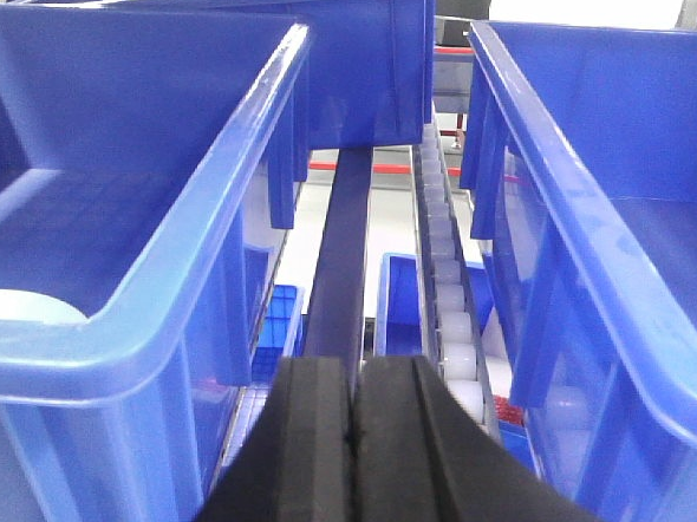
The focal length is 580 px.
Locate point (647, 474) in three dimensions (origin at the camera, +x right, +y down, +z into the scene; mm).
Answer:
(97, 69, 195)

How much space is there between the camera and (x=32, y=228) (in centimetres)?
52.9

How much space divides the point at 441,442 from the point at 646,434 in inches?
5.61

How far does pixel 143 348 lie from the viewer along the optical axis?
15.9cm

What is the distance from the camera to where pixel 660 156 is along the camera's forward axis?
0.588 metres

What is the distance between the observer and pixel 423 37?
0.586 meters

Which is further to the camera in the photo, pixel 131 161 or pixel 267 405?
pixel 131 161

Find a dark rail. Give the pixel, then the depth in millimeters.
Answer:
(339, 260), 479 millimeters

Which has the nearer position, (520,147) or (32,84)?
(520,147)

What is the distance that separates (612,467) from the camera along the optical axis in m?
0.226

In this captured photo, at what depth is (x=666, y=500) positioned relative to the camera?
181mm

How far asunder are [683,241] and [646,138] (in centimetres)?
10.8

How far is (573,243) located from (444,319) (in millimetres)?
237

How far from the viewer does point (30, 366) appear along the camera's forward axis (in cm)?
15.3

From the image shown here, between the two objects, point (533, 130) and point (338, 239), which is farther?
point (338, 239)

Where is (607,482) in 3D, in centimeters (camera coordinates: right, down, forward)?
(10.0, 8.5, 23.2)

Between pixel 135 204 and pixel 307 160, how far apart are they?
0.179 m

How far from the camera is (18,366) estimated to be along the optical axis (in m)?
0.153
